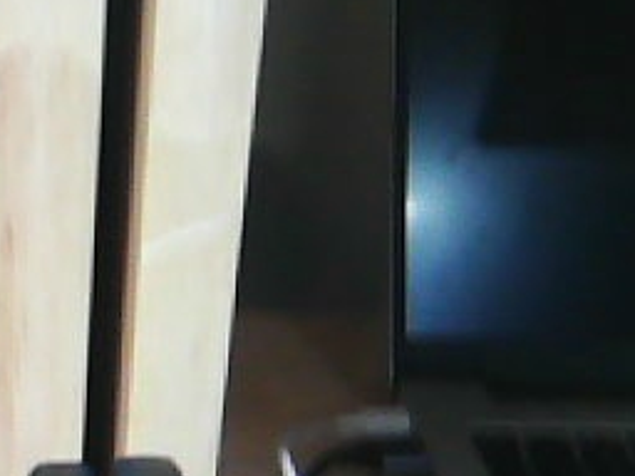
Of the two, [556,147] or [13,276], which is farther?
[556,147]

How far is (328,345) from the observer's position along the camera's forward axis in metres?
0.514

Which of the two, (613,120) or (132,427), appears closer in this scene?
(132,427)

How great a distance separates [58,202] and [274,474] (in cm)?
26.2

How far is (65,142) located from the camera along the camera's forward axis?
0.175 metres

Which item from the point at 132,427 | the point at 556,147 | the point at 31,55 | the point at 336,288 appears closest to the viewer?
the point at 31,55

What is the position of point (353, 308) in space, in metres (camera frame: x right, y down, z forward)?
(0.015, 0.031, 0.553)

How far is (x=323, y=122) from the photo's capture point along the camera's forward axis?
0.567 metres

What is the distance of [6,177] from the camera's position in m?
0.175

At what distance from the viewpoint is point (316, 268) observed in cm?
57.7

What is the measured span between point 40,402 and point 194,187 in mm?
42

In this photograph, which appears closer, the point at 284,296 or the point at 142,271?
the point at 142,271

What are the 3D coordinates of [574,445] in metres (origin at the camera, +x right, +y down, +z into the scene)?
(0.086, 0.071, 0.443)

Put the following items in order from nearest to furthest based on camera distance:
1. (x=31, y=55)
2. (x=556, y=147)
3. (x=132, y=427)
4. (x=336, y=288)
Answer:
(x=31, y=55) < (x=132, y=427) < (x=556, y=147) < (x=336, y=288)

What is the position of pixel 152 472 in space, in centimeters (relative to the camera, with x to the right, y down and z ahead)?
(-1.5, 2.1, 10.9)

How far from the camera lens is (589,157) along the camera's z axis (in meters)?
0.481

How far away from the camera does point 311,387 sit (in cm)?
48.1

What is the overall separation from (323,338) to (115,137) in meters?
0.335

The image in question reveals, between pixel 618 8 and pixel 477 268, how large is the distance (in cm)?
10.8

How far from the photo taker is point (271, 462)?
1.411 ft

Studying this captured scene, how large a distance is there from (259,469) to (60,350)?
0.247 meters

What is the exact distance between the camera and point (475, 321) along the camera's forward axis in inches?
18.68

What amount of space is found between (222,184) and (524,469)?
0.267 metres
